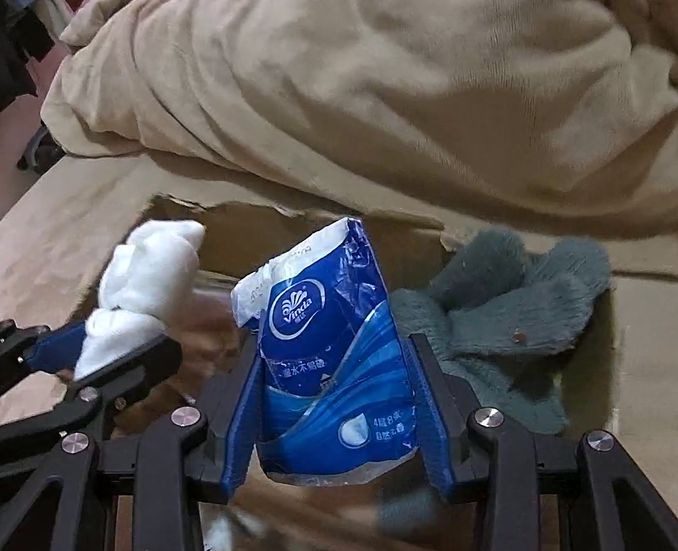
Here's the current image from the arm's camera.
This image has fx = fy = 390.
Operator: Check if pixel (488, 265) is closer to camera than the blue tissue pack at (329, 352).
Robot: no
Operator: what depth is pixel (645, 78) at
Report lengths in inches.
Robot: 5.4 in.
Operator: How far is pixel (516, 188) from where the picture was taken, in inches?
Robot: Approximately 8.0 in.
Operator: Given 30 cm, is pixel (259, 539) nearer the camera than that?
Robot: yes
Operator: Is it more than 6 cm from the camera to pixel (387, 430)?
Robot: yes
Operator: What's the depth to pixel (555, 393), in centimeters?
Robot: The depth is 13.9 cm.
